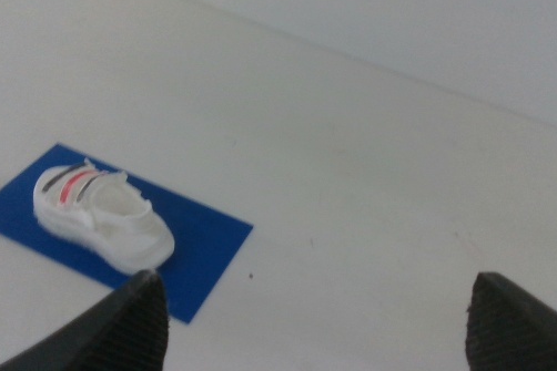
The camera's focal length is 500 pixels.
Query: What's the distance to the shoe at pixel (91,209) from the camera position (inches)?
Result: Maybe 13.9 in.
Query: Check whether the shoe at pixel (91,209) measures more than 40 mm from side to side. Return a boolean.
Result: True
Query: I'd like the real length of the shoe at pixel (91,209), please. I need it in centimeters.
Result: 11.7 cm.
